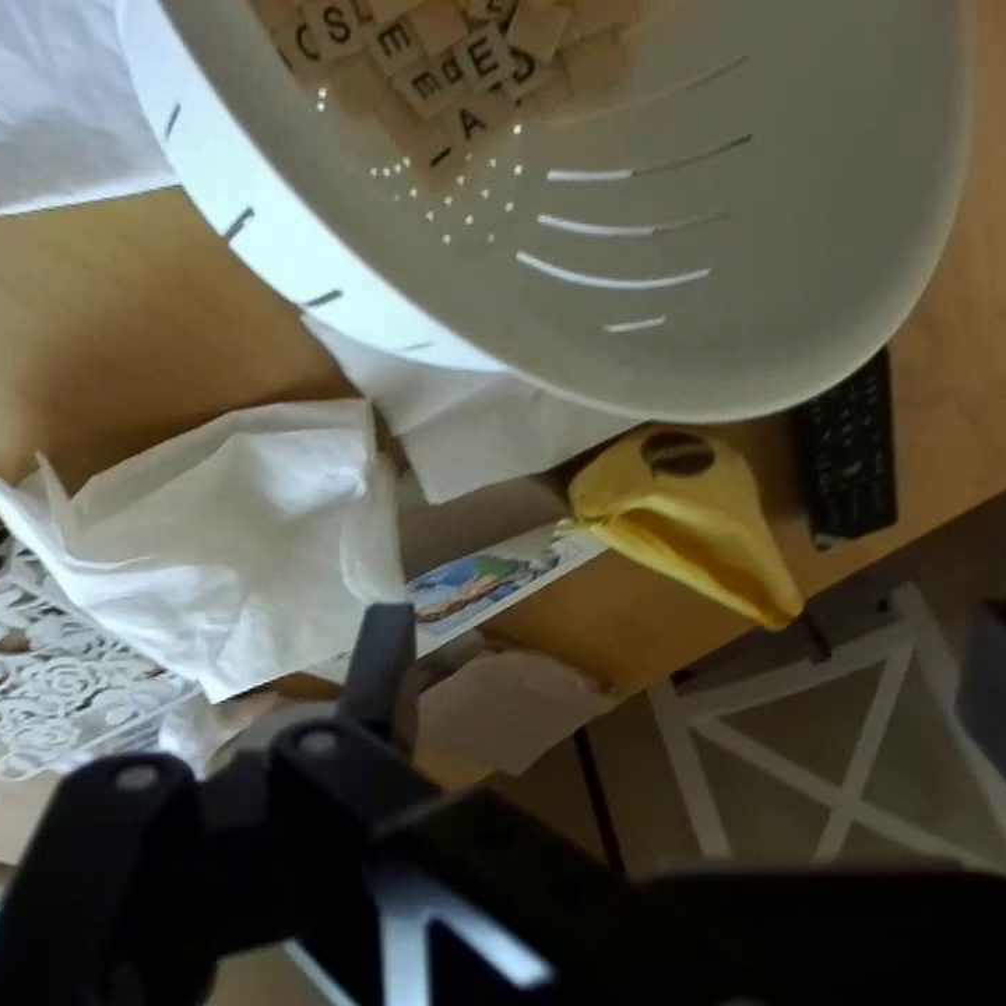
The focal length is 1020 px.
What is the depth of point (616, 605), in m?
0.679
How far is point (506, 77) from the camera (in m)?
0.372
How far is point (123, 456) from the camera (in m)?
0.522
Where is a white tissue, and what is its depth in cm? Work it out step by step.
Position in the image: (220, 547)
Edge pixels: (67, 594), (394, 517)
Span in the image = sqrt((394 - 67)^2 + (594 - 517)^2) = 336 px
Real span: about 16.7 cm
Distance from the camera = focal length * real span / span in the image = 1020 * 16.7 / 336 = 50.7 cm
